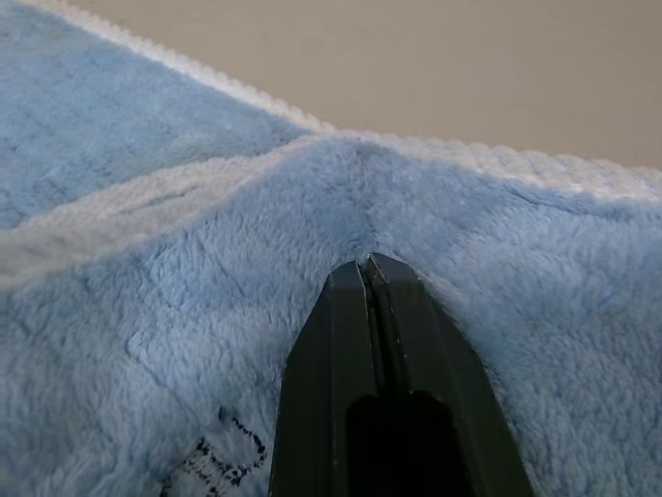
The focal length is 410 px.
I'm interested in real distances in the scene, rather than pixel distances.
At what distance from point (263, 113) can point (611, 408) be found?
117 mm

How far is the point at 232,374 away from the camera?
0.079 metres

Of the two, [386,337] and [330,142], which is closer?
[386,337]

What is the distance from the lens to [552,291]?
0.085 metres

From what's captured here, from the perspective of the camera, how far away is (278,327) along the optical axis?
0.085m

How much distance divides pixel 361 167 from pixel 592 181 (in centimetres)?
5.7

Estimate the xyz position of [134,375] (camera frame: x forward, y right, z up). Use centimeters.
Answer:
(7.8, -3.7, -2.4)

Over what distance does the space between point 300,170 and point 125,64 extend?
9.7 centimetres

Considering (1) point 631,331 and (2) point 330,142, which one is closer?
(1) point 631,331

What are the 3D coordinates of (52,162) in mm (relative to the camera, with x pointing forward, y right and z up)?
(119, -80, 25)

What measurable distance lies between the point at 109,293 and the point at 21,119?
0.091 meters

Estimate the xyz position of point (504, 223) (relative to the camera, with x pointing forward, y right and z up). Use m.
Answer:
(0.096, 0.042, 0.006)

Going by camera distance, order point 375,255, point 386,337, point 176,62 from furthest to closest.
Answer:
point 176,62 → point 375,255 → point 386,337

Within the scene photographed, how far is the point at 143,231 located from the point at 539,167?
10.0 centimetres

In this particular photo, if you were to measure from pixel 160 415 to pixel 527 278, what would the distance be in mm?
78

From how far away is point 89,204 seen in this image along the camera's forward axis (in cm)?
10.4

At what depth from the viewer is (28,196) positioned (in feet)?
0.357

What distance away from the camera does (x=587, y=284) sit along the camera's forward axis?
0.281 ft

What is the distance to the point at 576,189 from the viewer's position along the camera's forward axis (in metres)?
0.096

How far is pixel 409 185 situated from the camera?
0.106 m

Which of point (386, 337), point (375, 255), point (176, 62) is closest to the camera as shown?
point (386, 337)

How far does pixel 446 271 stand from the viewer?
9.1 cm

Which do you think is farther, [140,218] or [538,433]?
[140,218]
